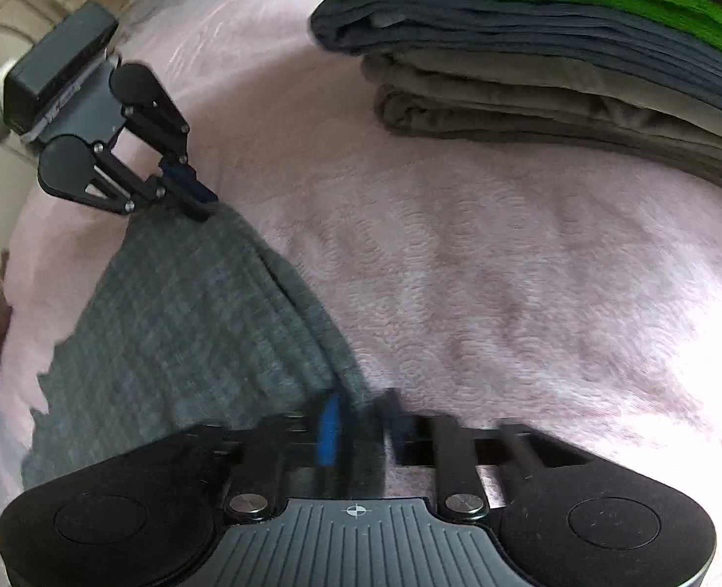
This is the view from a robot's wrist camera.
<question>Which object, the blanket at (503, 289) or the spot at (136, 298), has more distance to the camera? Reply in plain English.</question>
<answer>The spot at (136, 298), by depth.</answer>
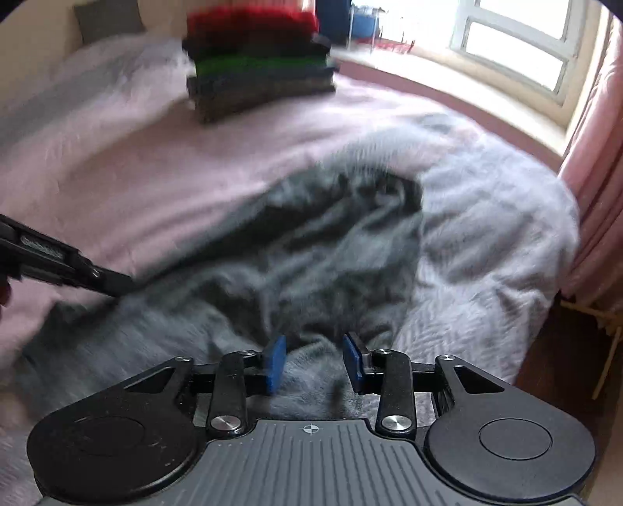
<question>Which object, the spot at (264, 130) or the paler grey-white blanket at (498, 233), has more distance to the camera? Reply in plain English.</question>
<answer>The spot at (264, 130), by depth.</answer>
